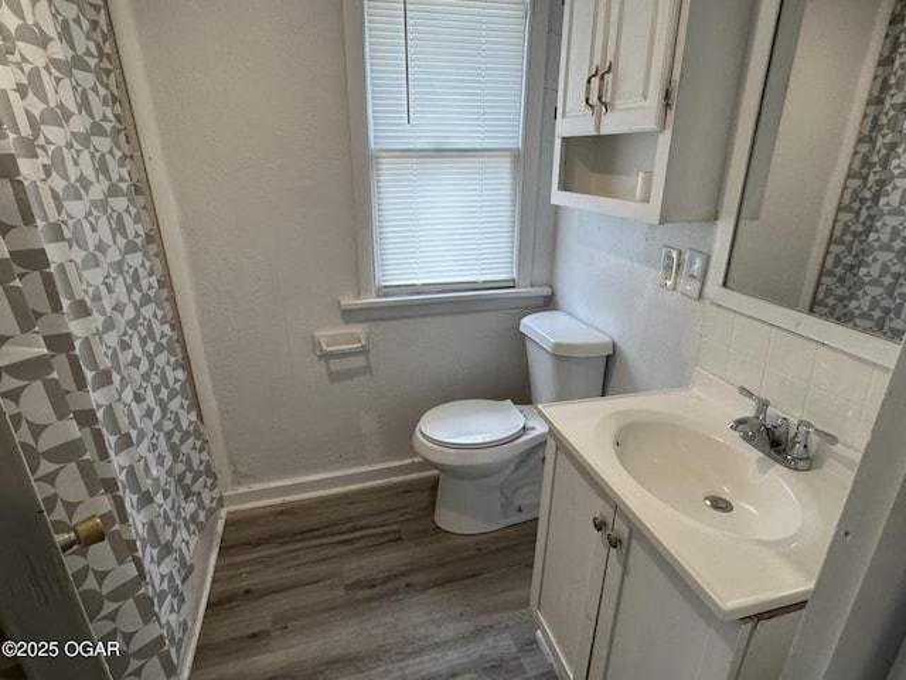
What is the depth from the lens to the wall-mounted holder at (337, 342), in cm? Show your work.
Opposite edges: (314, 345), (368, 339)
Real span parallel to the image plane ≈ 22.5 cm
Span in pixels = √((368 − 314)² + (345 − 339)²) = 54 px
Focal length ≈ 470 px
Distance = focal length × real span / span in pixels = 470 × 22.5 / 54 = 195.8 cm
